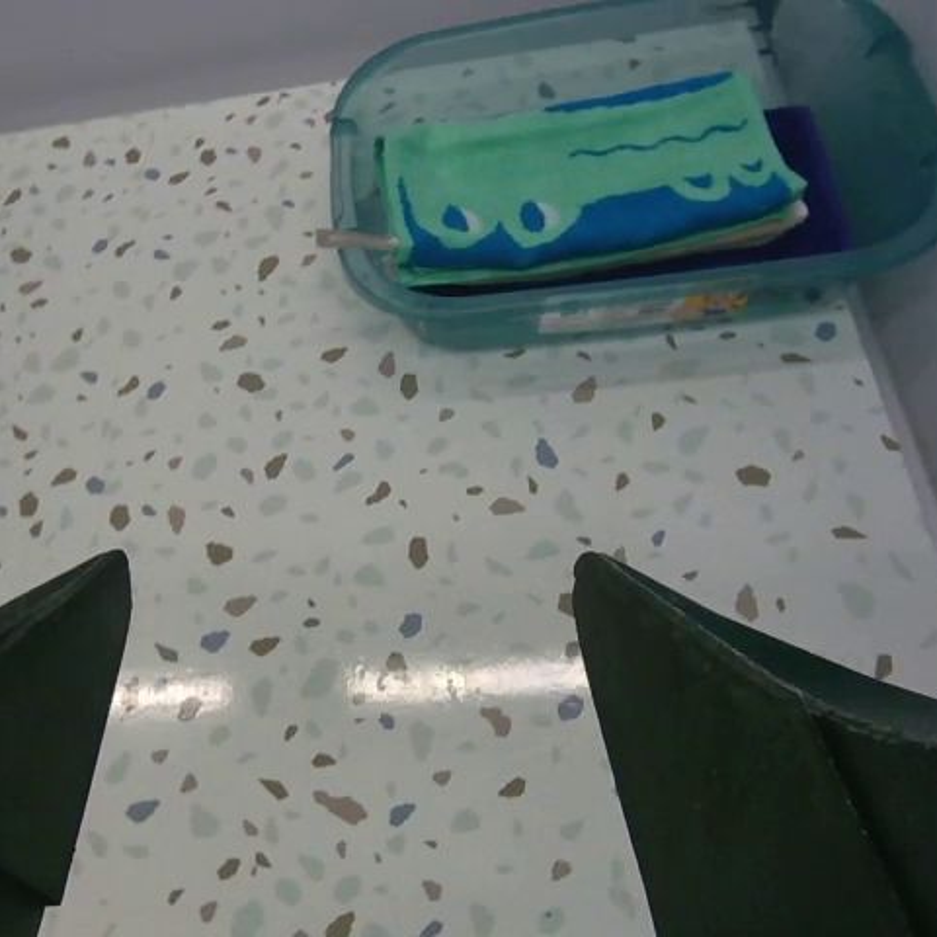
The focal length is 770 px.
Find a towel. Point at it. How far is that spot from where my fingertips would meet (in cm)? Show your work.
Where the fingertips would meet: at (350, 572), depth ≈ 14.9 cm
Towel: at (572, 186), depth ≈ 50.3 cm
Ahead = object depth - fingertip depth = 50.3 - 14.9 = 35.4 cm
Right of the fingertips ≈ 14.3 cm
Down from the fingertips ≈ -21.1 cm
Distance = sqrt(ahead^2 + right^2 + down^2) = sqrt(35.4^2 + 14.3^2 + (-21.1)^2) = 43.6 cm
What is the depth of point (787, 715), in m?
0.076
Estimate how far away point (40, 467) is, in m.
0.544
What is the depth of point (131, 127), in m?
0.678
